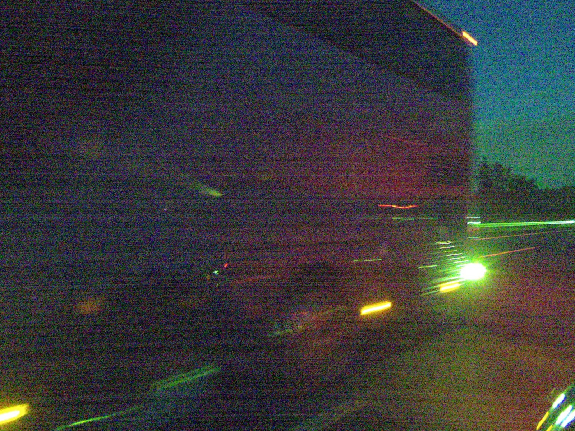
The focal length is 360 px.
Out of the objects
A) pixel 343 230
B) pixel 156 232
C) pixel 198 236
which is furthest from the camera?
pixel 343 230

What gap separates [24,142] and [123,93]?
1.68ft

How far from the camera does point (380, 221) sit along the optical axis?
11.4 ft

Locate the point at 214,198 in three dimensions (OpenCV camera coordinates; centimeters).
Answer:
(-47, -10, 230)

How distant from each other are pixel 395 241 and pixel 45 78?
3.10 m

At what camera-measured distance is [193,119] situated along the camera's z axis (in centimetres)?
236

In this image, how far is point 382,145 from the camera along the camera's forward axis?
3473 millimetres

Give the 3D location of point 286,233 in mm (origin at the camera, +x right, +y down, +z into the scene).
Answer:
(-6, 130, 2737)

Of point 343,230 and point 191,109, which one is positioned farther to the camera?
point 343,230

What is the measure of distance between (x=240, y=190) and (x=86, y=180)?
941 millimetres

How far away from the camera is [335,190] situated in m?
3.09

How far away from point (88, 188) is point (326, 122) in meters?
1.85

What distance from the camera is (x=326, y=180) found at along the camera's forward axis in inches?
119

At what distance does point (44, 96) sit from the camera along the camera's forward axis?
1752 mm

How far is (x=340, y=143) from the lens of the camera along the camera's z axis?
3091 mm

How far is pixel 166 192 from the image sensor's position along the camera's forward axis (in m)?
2.18

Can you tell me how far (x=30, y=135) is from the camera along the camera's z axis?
1660mm

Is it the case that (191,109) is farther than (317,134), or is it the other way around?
(317,134)

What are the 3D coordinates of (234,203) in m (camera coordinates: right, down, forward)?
(-0.36, -0.08, 2.43)

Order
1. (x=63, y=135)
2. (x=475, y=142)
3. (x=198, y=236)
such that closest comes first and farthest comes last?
(x=63, y=135), (x=198, y=236), (x=475, y=142)

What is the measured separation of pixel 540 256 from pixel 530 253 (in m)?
1.37

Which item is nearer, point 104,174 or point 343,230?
point 104,174

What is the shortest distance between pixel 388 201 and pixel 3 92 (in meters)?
3.03
